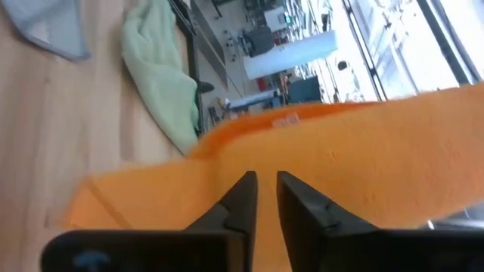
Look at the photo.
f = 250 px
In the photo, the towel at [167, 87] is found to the left of the gripper.
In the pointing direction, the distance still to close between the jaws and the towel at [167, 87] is 32.3 centimetres.
